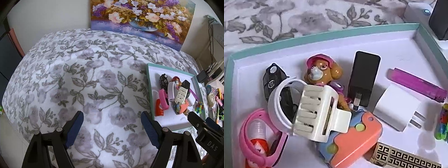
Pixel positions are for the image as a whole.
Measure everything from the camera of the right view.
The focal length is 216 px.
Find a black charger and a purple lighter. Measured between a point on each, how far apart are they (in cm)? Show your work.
Black charger: at (364, 74), depth ≈ 22.7 cm
Purple lighter: at (416, 83), depth ≈ 25.1 cm
Difference in the image plane ≈ 7.8 cm
Depth difference = 25.1 - 22.7 = 2.4 cm
Distance = √(difference in the image plane² + depth difference²) = √(7.8² + 2.4²) = 8.2 cm
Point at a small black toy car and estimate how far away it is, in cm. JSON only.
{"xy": [272, 80], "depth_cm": 24.6}
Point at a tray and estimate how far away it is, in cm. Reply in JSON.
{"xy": [230, 148], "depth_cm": 23.1}
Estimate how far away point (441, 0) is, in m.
0.23
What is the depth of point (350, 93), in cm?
23.3
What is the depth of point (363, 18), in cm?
33.3
